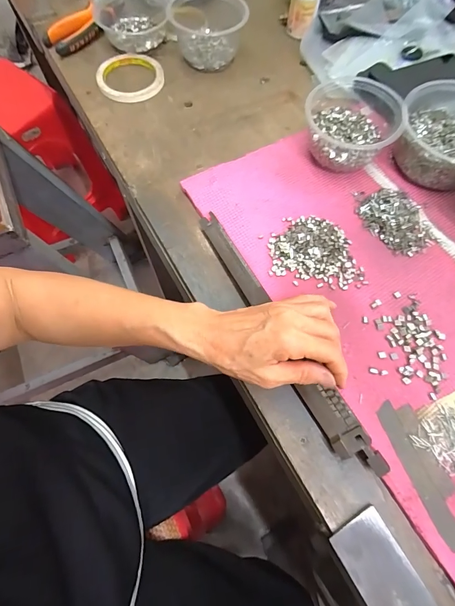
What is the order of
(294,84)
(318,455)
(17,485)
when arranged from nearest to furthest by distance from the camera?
(17,485) < (318,455) < (294,84)

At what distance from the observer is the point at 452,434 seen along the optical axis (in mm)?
306

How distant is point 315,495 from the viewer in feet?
0.977

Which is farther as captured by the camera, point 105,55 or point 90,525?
point 105,55

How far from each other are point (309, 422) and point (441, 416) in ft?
0.410

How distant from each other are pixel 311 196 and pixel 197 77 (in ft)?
0.909

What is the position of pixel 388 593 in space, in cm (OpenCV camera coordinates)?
(13.2, 23.8, 26.7)

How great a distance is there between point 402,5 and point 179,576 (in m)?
0.959

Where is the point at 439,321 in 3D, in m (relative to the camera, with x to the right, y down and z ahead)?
(0.227, 0.020, 0.349)

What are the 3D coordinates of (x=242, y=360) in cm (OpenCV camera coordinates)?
(1.3, 4.8, 27.3)

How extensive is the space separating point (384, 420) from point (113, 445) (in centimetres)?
33.0

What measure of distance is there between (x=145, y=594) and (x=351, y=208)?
0.566 m

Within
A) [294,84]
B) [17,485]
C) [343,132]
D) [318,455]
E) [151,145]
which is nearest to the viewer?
[17,485]

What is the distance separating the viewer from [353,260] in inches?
14.73

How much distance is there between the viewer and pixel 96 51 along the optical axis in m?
0.512

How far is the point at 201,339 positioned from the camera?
285mm

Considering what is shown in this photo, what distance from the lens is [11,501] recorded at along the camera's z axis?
9.39 inches

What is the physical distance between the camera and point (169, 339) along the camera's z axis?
0.947 feet

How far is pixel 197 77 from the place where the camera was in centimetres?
50.3

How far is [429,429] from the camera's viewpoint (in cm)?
30.8

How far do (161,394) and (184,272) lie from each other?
23.3 cm

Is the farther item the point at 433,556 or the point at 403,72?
the point at 403,72
